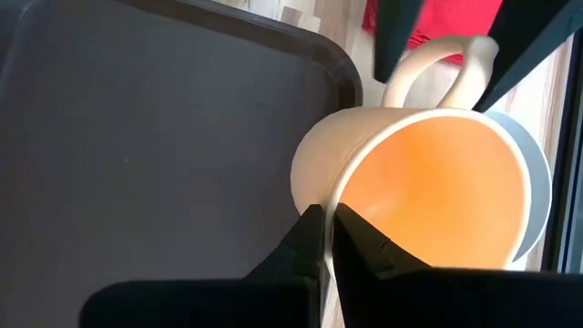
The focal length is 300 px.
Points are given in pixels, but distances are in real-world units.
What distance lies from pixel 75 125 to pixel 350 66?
0.277 meters

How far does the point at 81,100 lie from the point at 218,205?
0.530ft

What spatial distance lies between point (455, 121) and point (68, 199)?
0.317m

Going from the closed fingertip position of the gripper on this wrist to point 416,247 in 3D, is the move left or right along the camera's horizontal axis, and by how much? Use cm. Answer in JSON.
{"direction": "right", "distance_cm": 5.0}

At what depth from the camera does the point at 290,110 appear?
0.319m

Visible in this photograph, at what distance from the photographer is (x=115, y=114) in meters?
0.281

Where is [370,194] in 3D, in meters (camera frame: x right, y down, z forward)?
(0.043, 0.017, 0.172)

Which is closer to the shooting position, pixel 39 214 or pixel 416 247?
pixel 416 247

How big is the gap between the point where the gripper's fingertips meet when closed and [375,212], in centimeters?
7.2

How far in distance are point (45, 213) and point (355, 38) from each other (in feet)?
1.190

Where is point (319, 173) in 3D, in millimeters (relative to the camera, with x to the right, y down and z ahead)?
(9, 3, 118)

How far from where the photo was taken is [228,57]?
0.307m

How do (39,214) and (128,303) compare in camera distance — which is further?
(39,214)

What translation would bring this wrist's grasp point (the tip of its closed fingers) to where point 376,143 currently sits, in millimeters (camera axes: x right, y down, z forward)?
(15, -25, -15)

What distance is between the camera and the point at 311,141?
0.146m

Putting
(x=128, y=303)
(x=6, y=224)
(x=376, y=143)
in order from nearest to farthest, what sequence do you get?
1. (x=128, y=303)
2. (x=376, y=143)
3. (x=6, y=224)

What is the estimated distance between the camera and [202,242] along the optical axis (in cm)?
29.4

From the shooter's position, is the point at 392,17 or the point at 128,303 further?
the point at 392,17

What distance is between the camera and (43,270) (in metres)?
0.261

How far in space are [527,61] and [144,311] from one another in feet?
0.459

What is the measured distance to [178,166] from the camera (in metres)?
0.292

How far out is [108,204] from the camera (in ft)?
0.907

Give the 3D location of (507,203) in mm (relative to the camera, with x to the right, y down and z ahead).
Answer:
(88, 16, 123)

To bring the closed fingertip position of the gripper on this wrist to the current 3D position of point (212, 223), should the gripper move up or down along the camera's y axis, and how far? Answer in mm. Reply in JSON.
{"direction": "down", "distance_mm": 40}

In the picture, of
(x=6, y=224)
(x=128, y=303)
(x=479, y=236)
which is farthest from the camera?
(x=6, y=224)

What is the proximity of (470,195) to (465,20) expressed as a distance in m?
0.335

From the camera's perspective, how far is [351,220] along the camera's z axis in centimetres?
8.7
